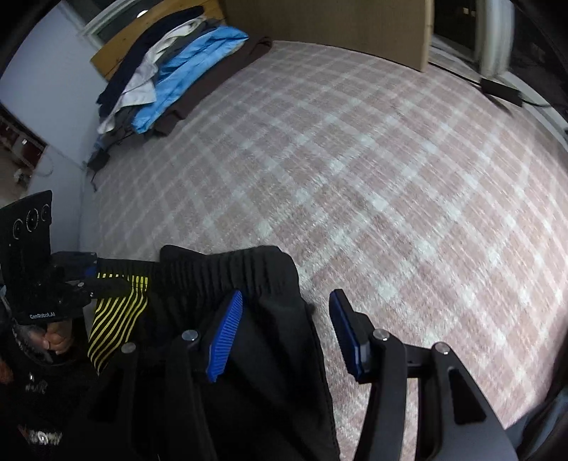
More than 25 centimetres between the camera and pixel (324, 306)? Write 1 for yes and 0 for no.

0

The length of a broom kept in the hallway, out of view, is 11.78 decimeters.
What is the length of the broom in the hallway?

11.78 decimeters

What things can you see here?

There are black gripper jaws with blue tips, a black garment, a checked cover, a pile of clothes, another black device at the left and a cable.

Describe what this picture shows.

A gripper with blue-tipped jaws is over a black garment with yellow stripes on a checked cover, with a pile of clothes further back and another black device at the left.

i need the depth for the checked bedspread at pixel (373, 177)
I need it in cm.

~16.4 centimetres

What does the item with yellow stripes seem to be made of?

It seems to be made of fabric.

